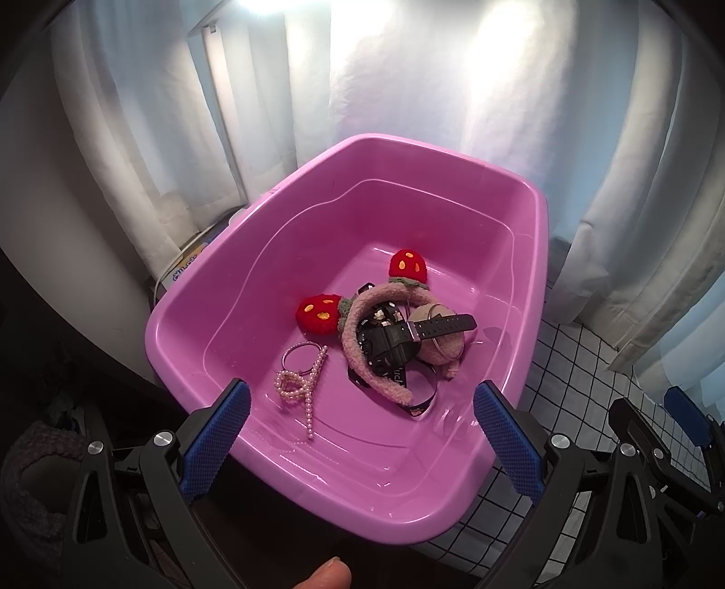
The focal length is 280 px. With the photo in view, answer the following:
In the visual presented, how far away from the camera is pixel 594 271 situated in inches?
11.00

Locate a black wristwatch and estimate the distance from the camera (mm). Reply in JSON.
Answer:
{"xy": [399, 338], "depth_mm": 284}

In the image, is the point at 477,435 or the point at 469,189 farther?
the point at 469,189

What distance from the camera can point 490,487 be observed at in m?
0.25

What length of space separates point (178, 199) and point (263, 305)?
1.147 ft

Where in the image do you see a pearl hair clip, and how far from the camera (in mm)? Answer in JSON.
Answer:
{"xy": [297, 383], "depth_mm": 307}

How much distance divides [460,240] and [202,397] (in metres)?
0.35

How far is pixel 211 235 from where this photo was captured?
0.50 metres

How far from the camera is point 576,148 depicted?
0.661ft

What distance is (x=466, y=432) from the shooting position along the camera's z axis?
152mm

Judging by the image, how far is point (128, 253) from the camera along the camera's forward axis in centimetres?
38.3

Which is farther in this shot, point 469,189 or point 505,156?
point 469,189

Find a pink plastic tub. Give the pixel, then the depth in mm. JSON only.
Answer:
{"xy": [539, 254], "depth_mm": 194}

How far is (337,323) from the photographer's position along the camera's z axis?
33.3 centimetres

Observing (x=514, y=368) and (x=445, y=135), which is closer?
(x=514, y=368)

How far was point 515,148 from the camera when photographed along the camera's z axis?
0.25m

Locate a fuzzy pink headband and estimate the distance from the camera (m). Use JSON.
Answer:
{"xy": [360, 359], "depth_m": 0.310}

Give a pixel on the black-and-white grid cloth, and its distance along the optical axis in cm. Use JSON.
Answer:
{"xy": [585, 358], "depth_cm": 32.7}

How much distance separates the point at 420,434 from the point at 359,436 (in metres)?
0.07

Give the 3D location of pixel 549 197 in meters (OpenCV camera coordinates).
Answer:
(0.227, -0.128, 0.265)

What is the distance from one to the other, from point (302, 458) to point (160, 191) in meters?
0.52

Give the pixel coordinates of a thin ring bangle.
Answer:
[297, 351]

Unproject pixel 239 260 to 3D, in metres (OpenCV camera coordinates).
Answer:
(-0.114, -0.040, 0.239)
